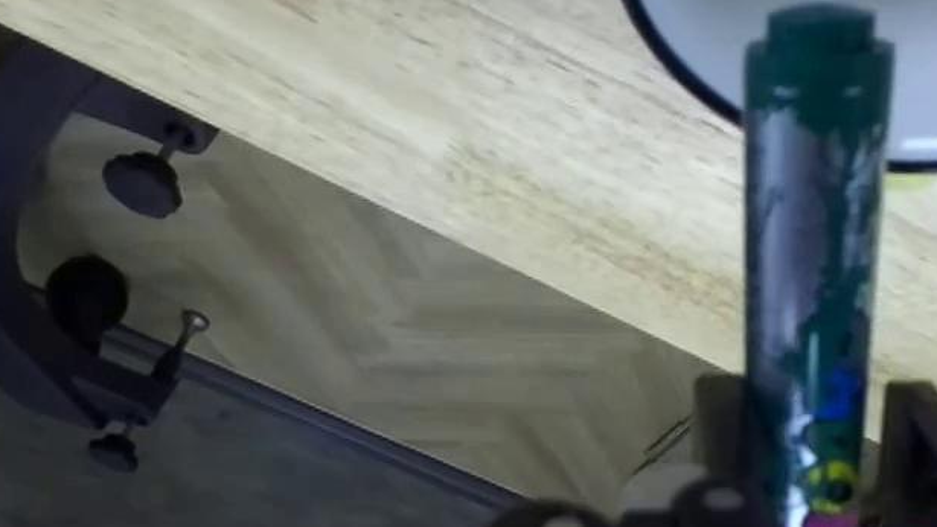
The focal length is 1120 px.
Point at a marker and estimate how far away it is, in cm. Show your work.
Pixel: (809, 195)
Opposite edges: (745, 294), (873, 303)
Apparent size = sqrt((873 - 745)^2 + (303 - 294)^2) = 128 px
Actual size ≈ 1.7 cm
Depth = focal length * actual size / apparent size = 1120 * 1.7 / 128 = 14.9 cm
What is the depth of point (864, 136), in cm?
13.8
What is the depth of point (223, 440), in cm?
213.2
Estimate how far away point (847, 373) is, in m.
0.15
